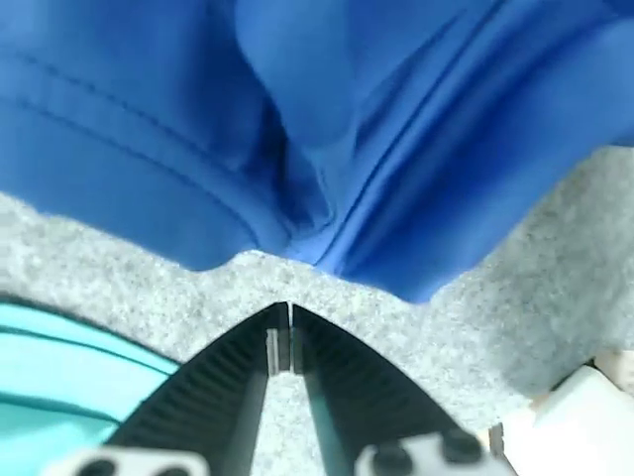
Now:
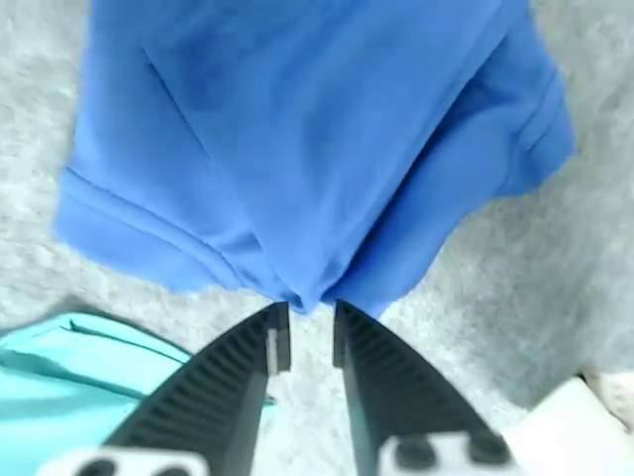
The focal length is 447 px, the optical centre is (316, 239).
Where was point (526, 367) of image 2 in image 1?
[554, 347]
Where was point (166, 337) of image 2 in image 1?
[118, 330]
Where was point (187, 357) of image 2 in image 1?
[148, 355]
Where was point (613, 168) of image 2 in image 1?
out of view
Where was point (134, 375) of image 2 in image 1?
[69, 384]
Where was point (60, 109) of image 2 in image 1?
out of view
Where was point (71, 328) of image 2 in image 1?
out of view
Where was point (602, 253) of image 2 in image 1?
out of view
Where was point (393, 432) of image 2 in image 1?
on the gripper
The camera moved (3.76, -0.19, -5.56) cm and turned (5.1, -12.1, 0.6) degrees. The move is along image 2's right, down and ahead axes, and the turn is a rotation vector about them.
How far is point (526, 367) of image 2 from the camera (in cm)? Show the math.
Same point in image 1: (554, 347)
Lens distortion: small
Corrected for the turn = (554, 347) rotated by (-5.1, 12.1, -0.6) degrees = (704, 408)
Disparity in x = 704 - 526 = 178 px
Pixels from centre = 704 - 316 = 388 px
Depth = (focal length * move right - pixels from centre * move ahead) / disparity = (447 * 3.76 - 388 * (-5.56)) / 178 = (1680.72 - (-2157.28)) / 178 = 3838 / 178 = 21.6 cm
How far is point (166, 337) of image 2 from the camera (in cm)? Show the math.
Same point in image 1: (118, 330)
Lens distortion: small
Corrected for the turn = (118, 330) rotated by (-5.1, 12.1, -0.6) degrees = (221, 366)
Disparity in x = 221 - 166 = 55 px
Pixels from centre = 221 - 316 = -95 px
Depth = (focal length * move right - pixels from centre * move ahead) / disparity = (447 * 3.76 - (-95) * (-5.56)) / 55 = (1680.72 - 528.2) / 55 = 1152.52 / 55 = 21.0 cm
